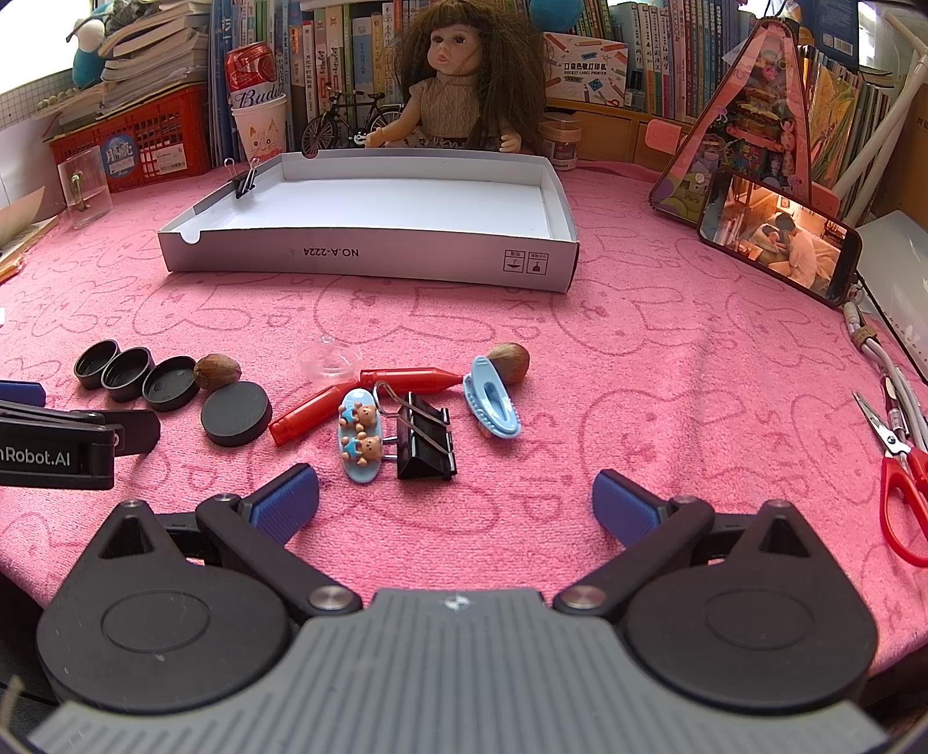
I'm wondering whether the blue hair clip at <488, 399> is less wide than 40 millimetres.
Yes.

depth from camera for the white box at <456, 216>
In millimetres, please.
354

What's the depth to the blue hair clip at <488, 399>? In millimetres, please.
185

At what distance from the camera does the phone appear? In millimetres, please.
322

